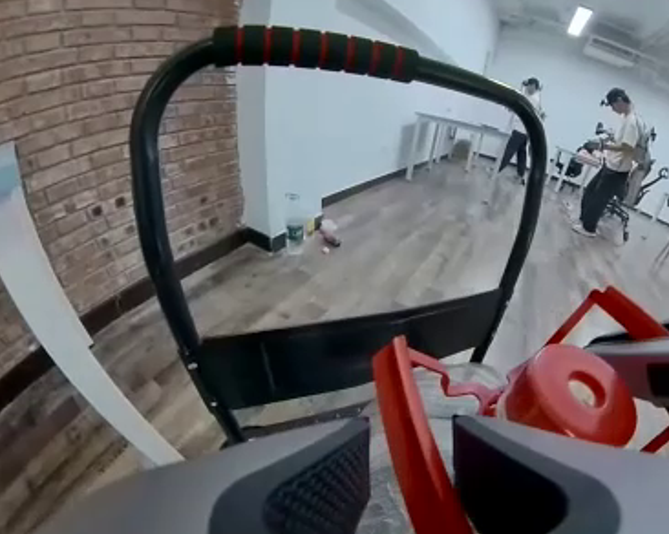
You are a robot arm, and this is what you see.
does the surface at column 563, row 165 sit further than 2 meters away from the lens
yes
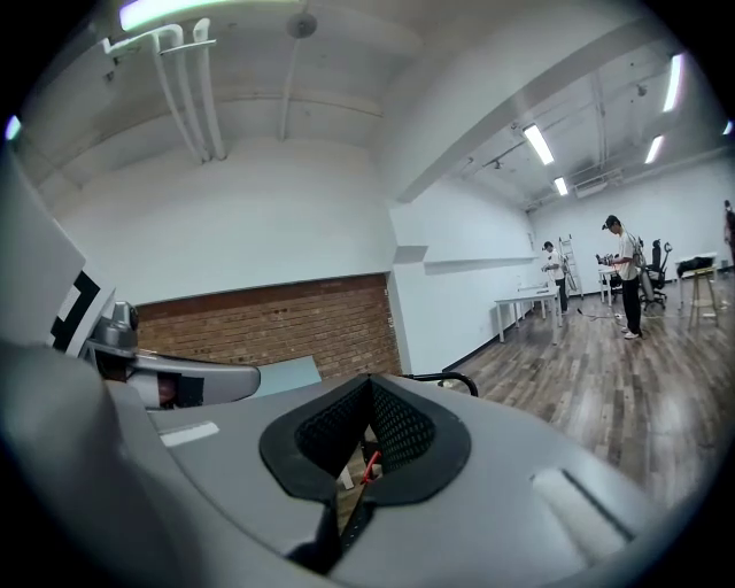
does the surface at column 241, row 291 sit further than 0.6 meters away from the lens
yes
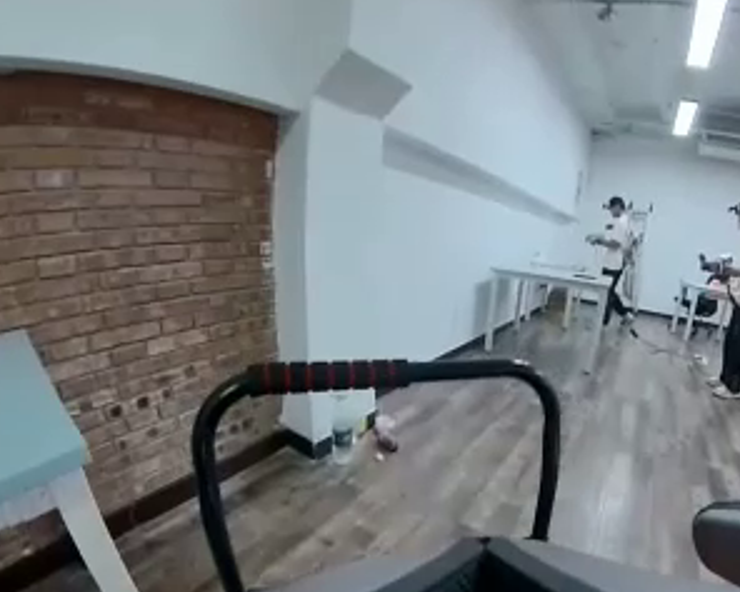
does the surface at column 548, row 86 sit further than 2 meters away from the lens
yes
